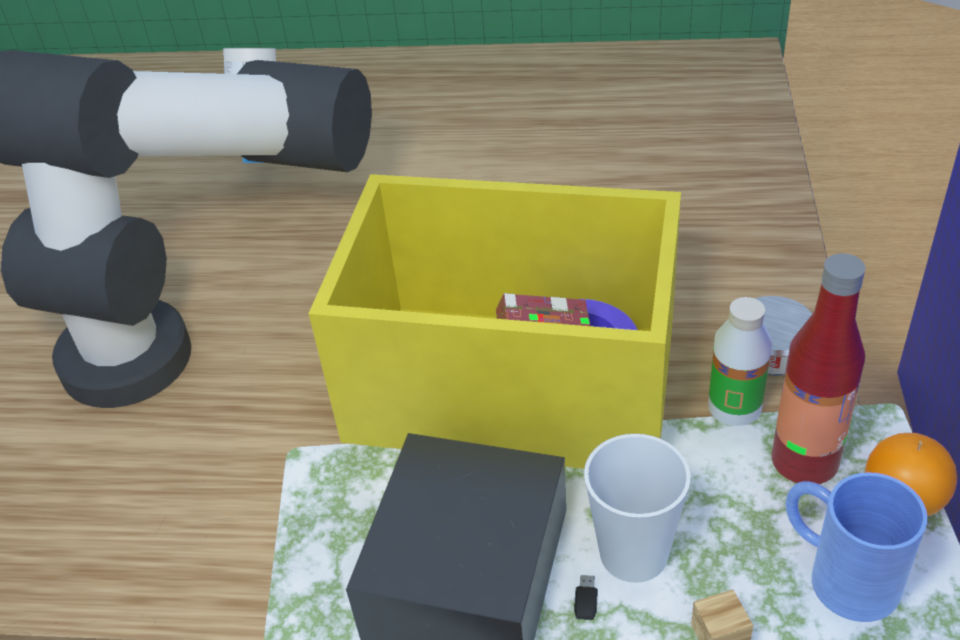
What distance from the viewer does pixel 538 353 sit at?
2.976ft

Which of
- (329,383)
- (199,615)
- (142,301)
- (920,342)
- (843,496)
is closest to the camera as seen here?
(843,496)

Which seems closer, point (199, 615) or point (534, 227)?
point (199, 615)

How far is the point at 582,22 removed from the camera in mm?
1536

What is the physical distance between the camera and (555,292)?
111.2 cm

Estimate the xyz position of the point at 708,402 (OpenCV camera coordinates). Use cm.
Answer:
(21.8, 7.9, 104.1)

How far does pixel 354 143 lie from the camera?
3.663ft

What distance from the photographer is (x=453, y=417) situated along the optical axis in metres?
0.986

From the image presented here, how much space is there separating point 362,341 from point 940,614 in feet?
1.705

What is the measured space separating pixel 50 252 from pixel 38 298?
0.166ft

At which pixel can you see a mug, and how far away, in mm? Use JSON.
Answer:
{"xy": [855, 563], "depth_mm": 822}

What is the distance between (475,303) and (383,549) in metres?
0.353

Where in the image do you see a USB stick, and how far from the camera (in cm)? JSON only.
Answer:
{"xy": [586, 598], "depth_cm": 89.4}

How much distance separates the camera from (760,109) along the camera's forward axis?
1401 mm

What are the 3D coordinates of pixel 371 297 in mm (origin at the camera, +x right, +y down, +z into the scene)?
(-106, -22, 1062)

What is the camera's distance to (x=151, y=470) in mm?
1039

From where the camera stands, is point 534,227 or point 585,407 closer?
point 585,407

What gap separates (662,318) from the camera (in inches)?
35.13

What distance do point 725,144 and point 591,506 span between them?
645 millimetres
